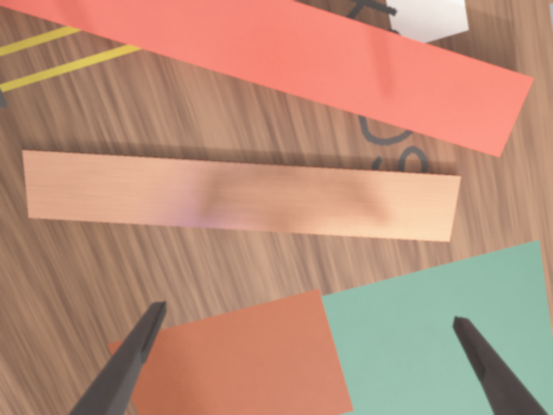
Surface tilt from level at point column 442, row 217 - 0 degrees
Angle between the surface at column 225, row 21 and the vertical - 90 degrees
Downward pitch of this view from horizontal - 73 degrees
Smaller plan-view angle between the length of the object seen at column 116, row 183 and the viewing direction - 86 degrees
